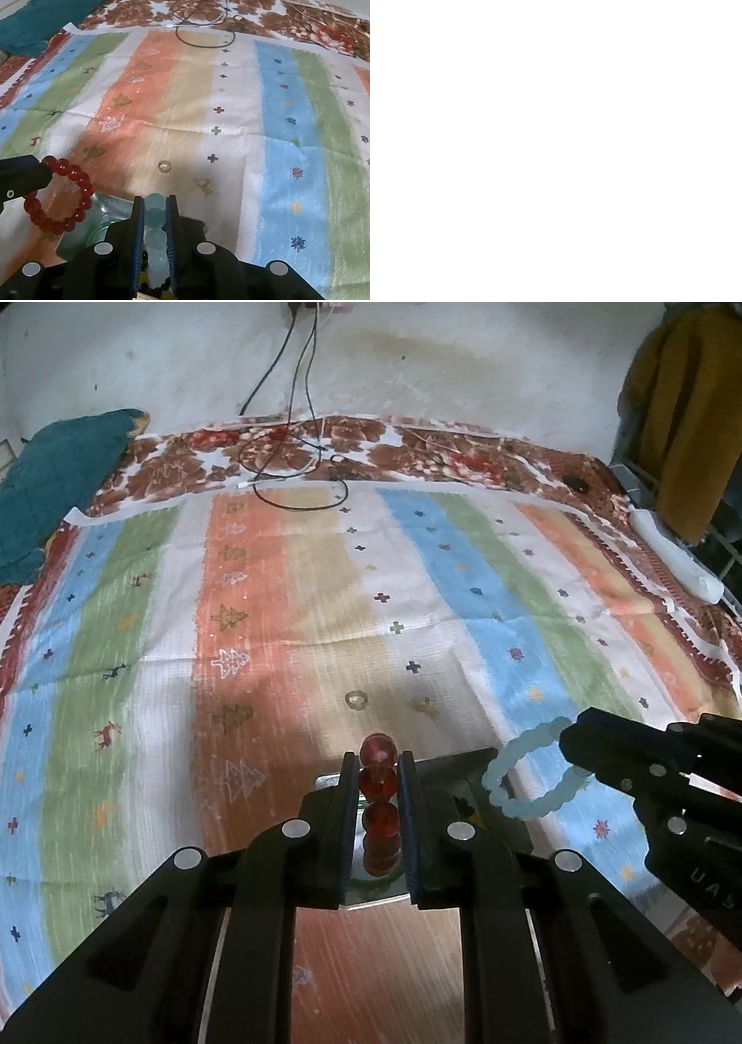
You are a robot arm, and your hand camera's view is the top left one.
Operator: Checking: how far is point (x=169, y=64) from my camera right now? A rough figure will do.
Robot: 53 centimetres
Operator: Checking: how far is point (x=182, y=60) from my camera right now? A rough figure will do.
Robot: 54 centimetres
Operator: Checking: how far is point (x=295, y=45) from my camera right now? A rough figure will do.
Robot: 61 centimetres
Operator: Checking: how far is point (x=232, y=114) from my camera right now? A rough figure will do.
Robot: 42 centimetres
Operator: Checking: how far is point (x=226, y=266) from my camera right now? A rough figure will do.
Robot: 7 centimetres
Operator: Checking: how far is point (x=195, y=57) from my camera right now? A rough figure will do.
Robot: 55 centimetres
